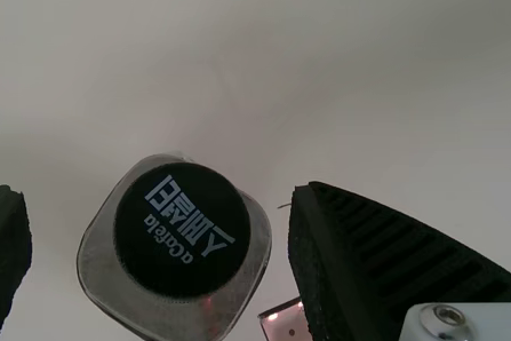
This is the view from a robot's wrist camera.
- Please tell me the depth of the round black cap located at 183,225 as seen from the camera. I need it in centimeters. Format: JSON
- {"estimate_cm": 12.6}
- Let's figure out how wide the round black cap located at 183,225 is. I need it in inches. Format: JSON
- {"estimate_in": 1.5}
